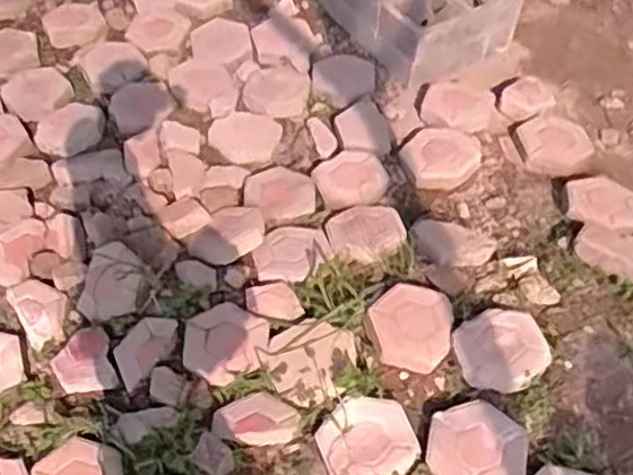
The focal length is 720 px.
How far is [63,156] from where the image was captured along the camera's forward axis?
2051mm

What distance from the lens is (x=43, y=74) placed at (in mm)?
2180

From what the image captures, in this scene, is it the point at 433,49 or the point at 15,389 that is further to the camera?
the point at 433,49

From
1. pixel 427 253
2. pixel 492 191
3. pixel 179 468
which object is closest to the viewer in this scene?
pixel 179 468

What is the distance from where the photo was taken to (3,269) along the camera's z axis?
175.2cm

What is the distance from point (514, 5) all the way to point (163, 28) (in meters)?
1.102

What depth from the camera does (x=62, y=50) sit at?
227.8cm

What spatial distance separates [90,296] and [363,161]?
849mm

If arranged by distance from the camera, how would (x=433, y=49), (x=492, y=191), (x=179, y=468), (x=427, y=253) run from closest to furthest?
(x=179, y=468), (x=427, y=253), (x=492, y=191), (x=433, y=49)

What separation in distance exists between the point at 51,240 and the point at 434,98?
1205 mm

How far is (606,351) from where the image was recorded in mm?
1647

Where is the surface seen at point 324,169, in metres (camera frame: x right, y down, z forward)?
(0.018, -0.190, 2.079)

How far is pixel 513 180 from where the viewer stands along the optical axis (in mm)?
2027

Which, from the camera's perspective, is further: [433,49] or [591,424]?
[433,49]

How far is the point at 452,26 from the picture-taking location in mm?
2217

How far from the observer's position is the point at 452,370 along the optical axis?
1614 mm

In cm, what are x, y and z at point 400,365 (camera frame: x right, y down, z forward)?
(18.5, 29.0, 160.5)

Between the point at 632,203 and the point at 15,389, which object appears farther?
the point at 632,203

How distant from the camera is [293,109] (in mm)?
2220

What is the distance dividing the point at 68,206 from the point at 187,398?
2.266 ft

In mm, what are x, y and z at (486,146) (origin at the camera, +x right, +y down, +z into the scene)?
(468, -248, 2091)

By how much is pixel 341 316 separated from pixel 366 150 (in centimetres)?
59.7

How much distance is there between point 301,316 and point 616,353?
71.0 cm
